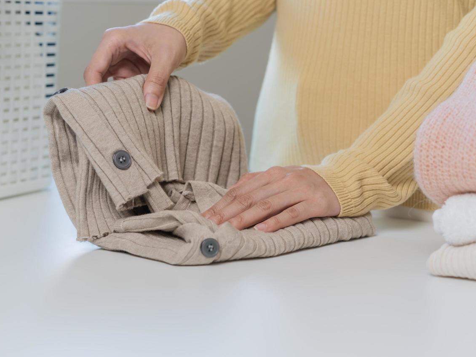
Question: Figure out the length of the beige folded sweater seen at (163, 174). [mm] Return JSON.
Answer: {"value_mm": 380}

